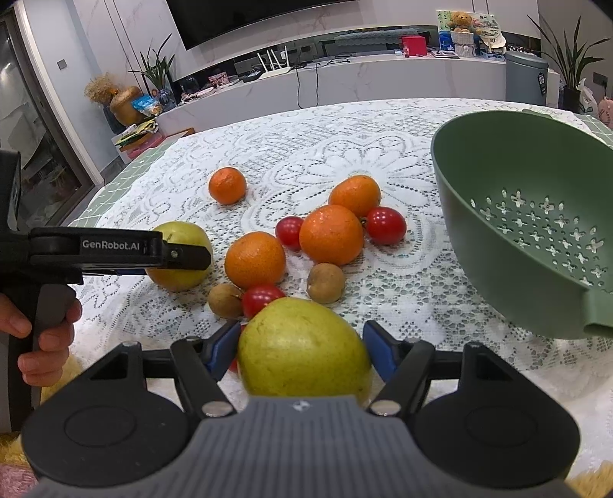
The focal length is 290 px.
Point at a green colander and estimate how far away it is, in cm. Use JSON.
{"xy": [536, 215], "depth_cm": 19.5}
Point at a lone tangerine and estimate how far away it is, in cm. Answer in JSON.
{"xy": [227, 185], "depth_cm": 30.4}
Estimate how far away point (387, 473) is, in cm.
3.6
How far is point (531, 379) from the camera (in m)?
0.118
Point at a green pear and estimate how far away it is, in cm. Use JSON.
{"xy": [305, 349], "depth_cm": 10.6}
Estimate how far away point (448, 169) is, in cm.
17.8
